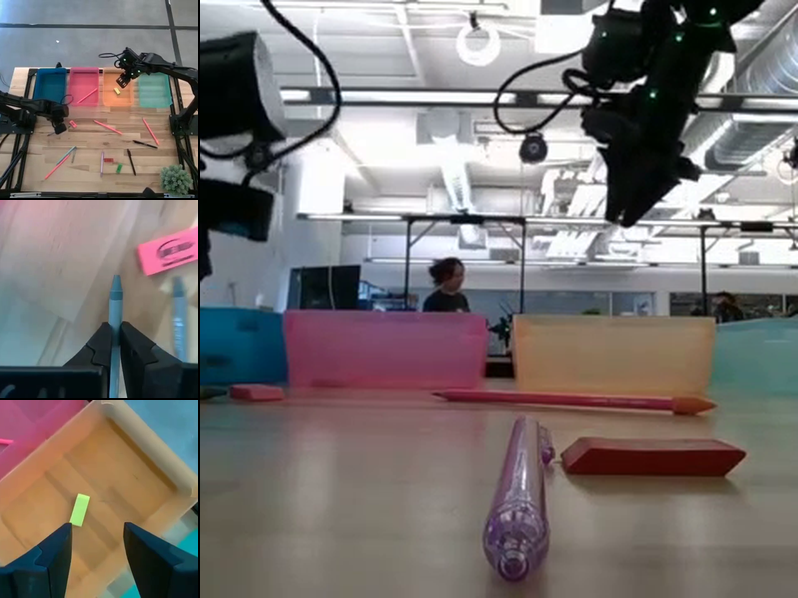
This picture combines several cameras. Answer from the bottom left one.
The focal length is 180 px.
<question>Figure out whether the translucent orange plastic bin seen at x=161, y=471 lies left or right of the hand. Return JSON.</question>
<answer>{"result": "right"}</answer>
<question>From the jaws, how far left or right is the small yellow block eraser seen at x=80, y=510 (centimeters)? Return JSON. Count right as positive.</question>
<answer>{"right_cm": -1.6}</answer>
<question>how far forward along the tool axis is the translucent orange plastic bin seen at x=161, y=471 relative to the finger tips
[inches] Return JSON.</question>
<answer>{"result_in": 7.3}</answer>
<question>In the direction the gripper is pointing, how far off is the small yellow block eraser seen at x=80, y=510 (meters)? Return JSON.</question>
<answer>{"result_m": 0.157}</answer>
